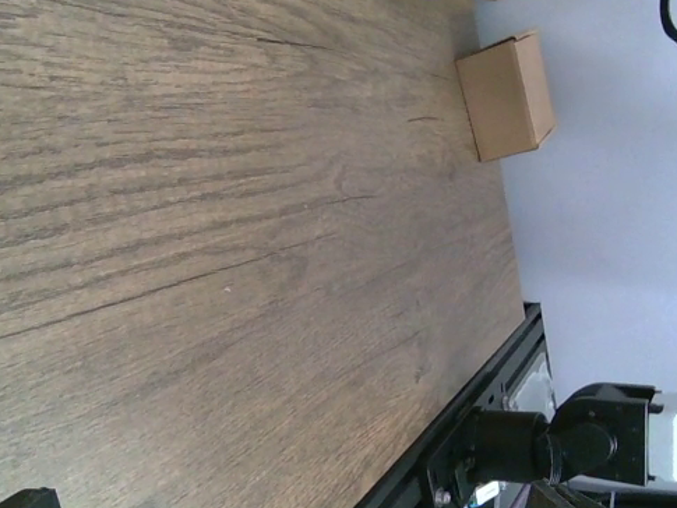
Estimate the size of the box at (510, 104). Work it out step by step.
Actual span ~ 11.1 cm
Endpoints: (495, 43), (522, 151)
Apparent span = sqrt((522 - 495)**2 + (151 - 43)**2) = 111 px
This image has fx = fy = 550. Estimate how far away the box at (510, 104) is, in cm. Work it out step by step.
Depth = focal length * actual span / apparent span = 550 * 11.1 / 111 = 55.0 cm
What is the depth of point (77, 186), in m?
0.225
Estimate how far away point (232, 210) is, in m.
0.295
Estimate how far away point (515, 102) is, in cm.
55.4
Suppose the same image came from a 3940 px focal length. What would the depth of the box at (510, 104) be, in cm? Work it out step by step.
Depth = focal length * actual span / apparent span = 3940 * 11.1 / 111 = 394.0 cm
